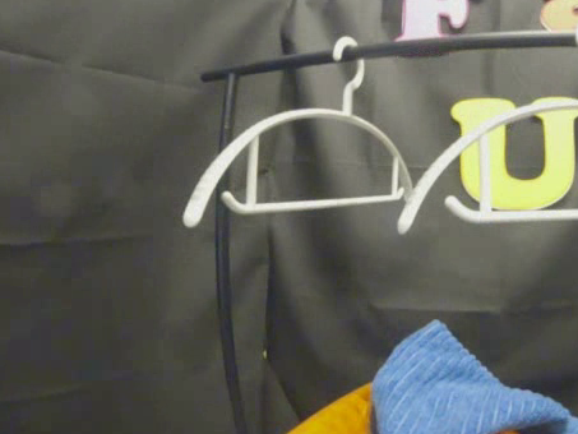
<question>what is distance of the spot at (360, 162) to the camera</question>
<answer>Somewhere near 102.0 cm.</answer>
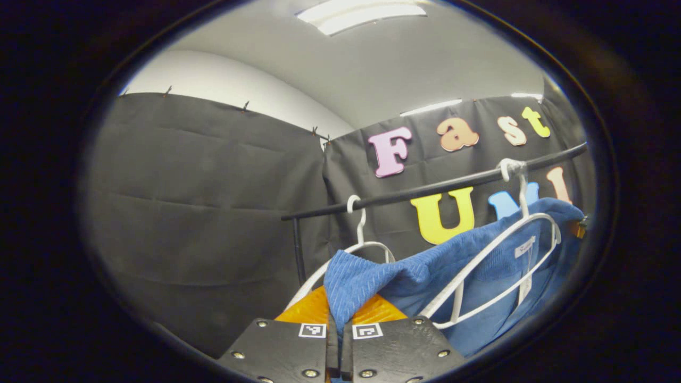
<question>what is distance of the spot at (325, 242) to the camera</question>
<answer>Somewhere near 97.3 cm.</answer>
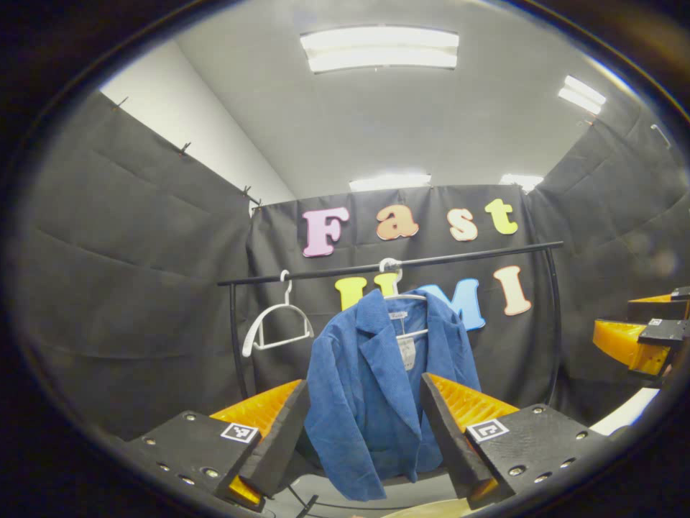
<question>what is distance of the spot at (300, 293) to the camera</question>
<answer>Somewhere near 121.8 cm.</answer>
